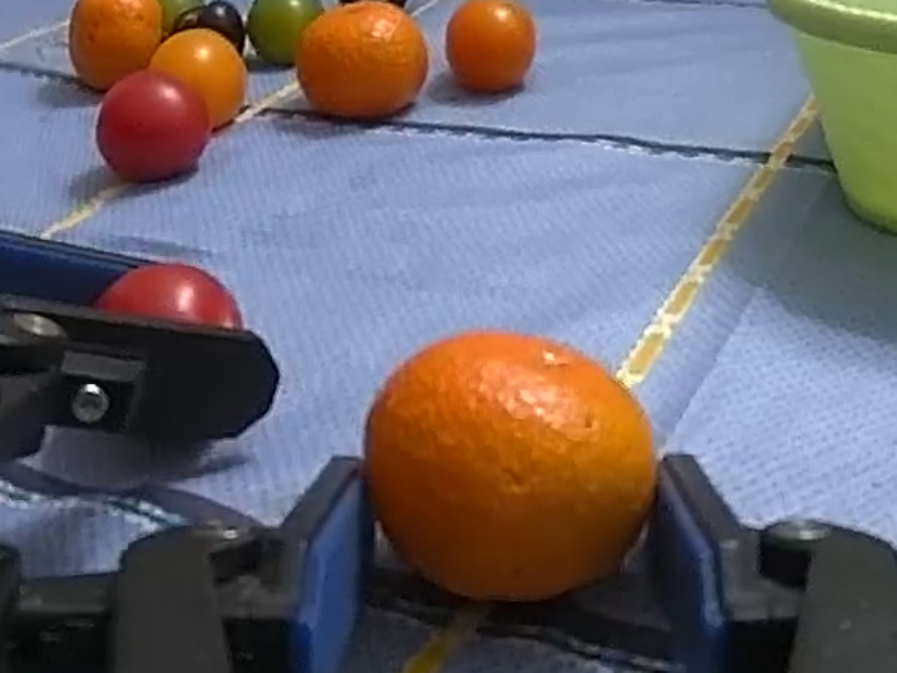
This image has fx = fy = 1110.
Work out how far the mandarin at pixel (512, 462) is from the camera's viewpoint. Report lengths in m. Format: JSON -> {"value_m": 0.125}
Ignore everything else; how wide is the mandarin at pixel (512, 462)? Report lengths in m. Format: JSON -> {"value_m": 0.035}
